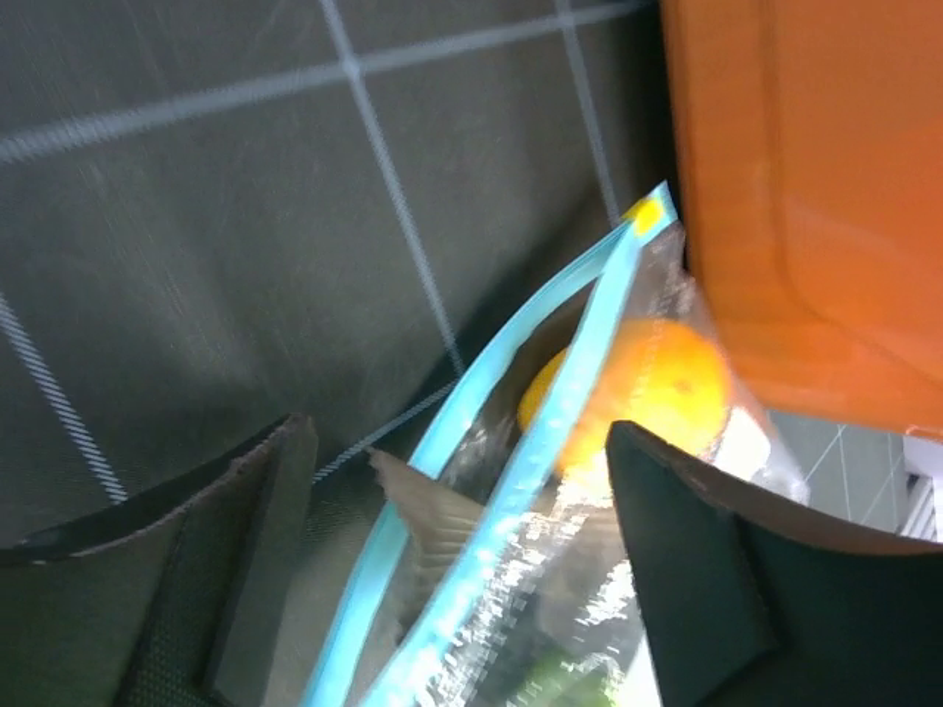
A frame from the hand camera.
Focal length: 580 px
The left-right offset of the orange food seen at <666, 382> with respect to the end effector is 2.6 inches right.
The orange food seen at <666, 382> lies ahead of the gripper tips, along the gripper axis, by 1.2 inches.
